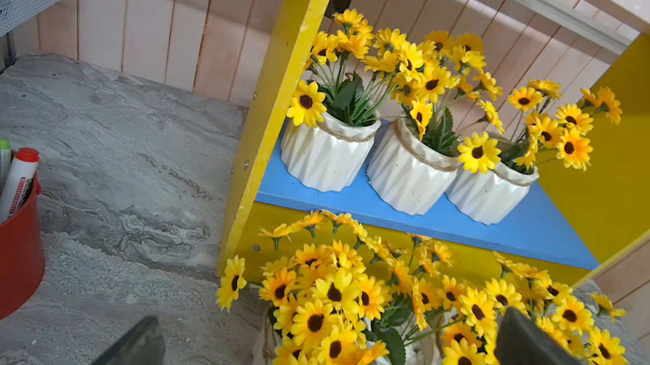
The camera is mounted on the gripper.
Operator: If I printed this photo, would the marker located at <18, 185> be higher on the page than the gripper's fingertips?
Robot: yes
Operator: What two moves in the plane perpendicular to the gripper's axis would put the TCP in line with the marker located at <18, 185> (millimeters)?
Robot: left 246 millimeters / down 66 millimeters
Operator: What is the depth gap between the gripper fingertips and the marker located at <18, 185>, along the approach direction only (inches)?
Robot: 6.3 inches
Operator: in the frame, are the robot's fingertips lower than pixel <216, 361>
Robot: no
